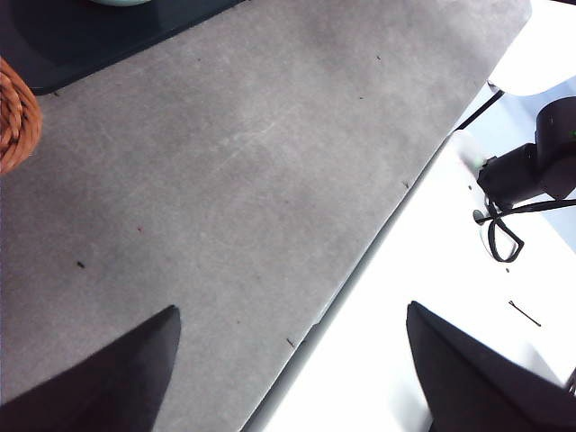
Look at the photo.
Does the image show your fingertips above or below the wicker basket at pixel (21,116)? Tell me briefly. The fingertips appear below the wicker basket at pixel (21,116) in the image.
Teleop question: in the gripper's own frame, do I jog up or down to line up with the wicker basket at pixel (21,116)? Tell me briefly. Move up.
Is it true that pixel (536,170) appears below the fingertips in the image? No.
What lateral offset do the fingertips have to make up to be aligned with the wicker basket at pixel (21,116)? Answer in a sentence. Measured left/right from the fingertips, the wicker basket at pixel (21,116) sits 14.3 cm left.
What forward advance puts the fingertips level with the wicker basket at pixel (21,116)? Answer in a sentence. In the pointing direction, the distance still to close between the jaws and the wicker basket at pixel (21,116) is 11.2 cm.
